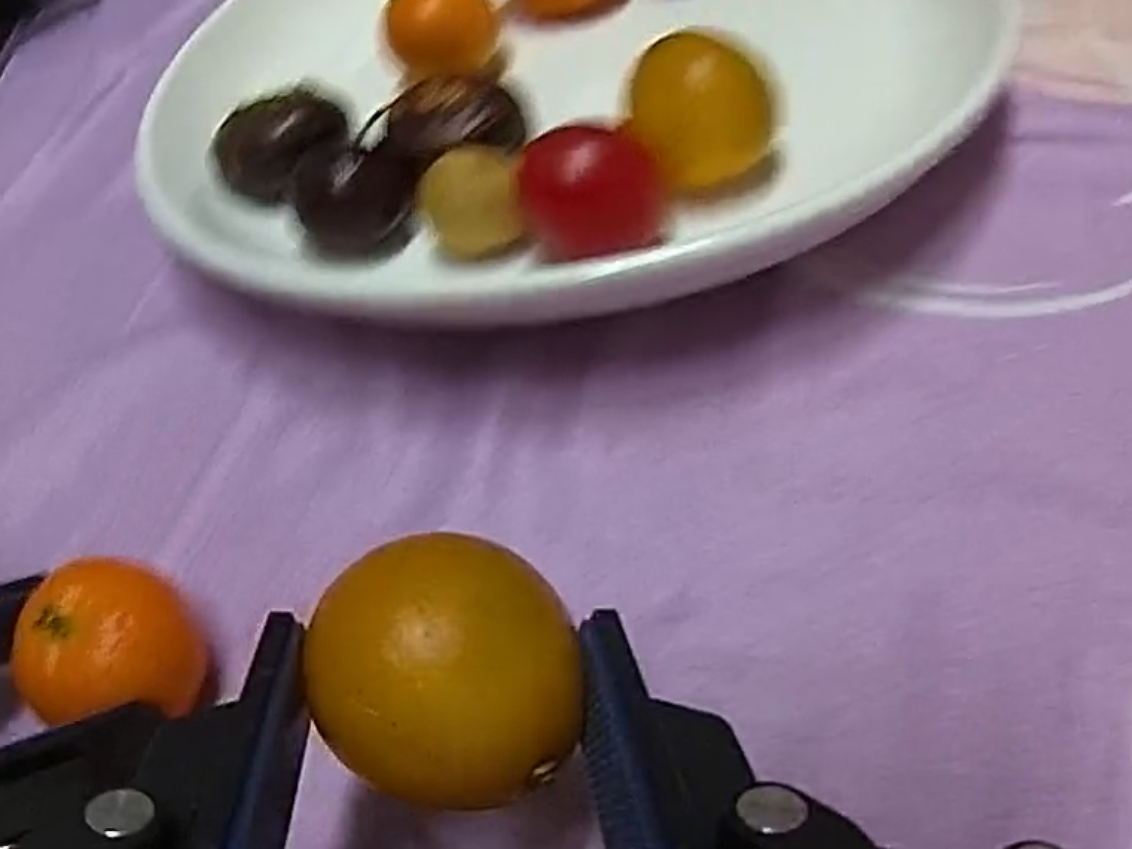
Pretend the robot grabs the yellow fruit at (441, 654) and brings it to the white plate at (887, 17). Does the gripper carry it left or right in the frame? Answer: Right
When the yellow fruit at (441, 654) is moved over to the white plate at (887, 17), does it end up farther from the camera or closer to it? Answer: Farther
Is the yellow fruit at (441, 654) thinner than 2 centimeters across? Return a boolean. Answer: False
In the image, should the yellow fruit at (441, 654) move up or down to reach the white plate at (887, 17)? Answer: Up
